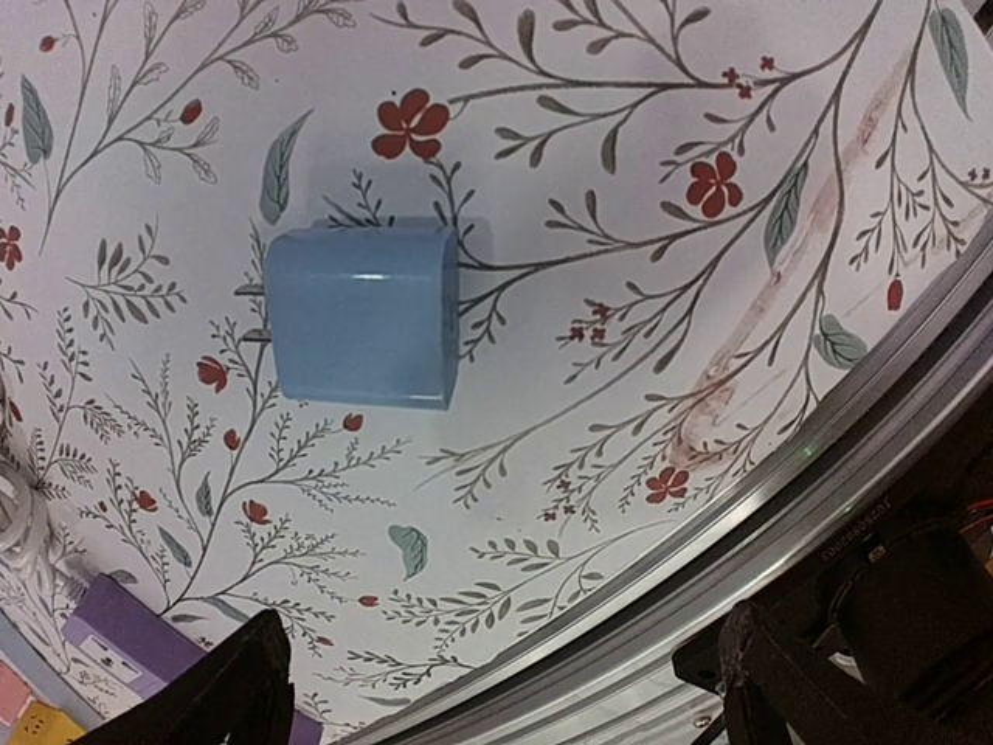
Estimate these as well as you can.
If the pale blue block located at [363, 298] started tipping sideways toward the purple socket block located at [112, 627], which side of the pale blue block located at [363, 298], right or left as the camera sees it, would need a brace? Left
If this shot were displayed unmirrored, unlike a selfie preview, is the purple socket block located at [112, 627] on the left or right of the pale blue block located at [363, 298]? Left
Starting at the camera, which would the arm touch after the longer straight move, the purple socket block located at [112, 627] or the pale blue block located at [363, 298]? The purple socket block
